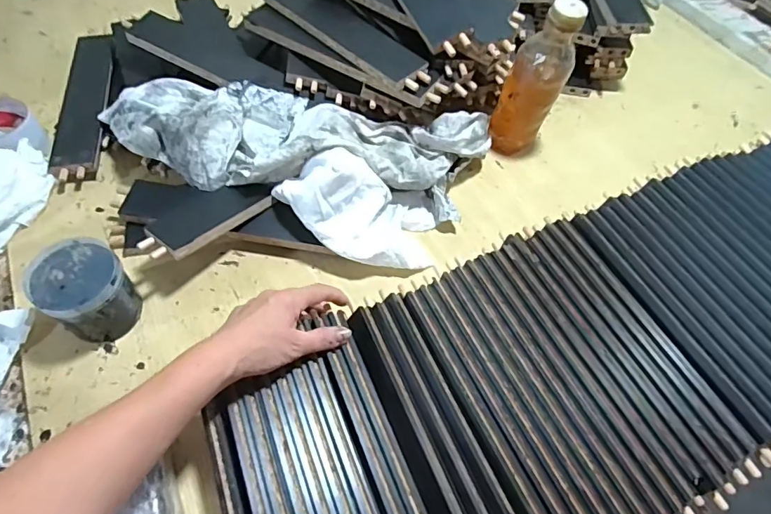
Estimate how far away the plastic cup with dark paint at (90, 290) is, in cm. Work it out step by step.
Edge pixels: (38, 255), (137, 322)
Physical size ≈ 12.2 cm
Apparent size = √((137 - 38)² + (322 - 255)²) = 120 px
Focal length ≈ 490 px
Depth = focal length · physical size / apparent size = 490 · 12.2 / 120 = 49.8 cm
